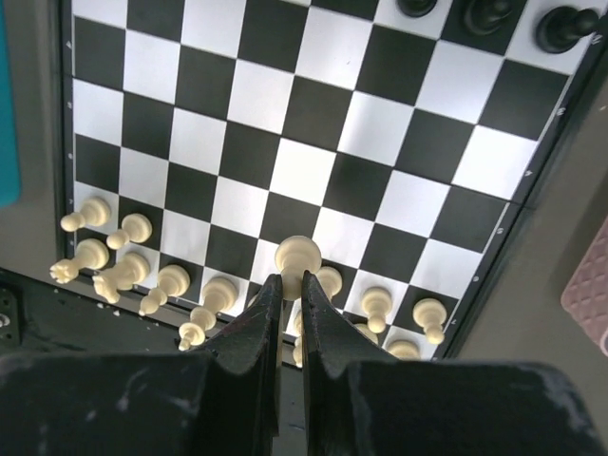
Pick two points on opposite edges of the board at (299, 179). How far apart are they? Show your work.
True span ≈ 31.1 cm
Edges: (66, 179), (535, 179)
Span in the image = 535 - 66 = 469 px
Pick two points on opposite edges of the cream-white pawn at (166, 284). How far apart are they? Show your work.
True span ≈ 3.9 cm
Edges: (140, 301), (186, 272)
Span in the image = √((186 - 140)² + (301 - 272)²) = 54 px
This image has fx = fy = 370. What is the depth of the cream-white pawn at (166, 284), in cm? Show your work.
Distance = focal length · true span / span in the image = 370 · 3.9 / 54 = 26.7 cm
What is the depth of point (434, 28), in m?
0.193
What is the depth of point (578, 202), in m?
0.232
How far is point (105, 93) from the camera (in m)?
0.238
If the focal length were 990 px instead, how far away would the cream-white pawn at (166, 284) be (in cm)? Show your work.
Distance = focal length · true span / span in the image = 990 · 3.9 / 54 = 71.5 cm
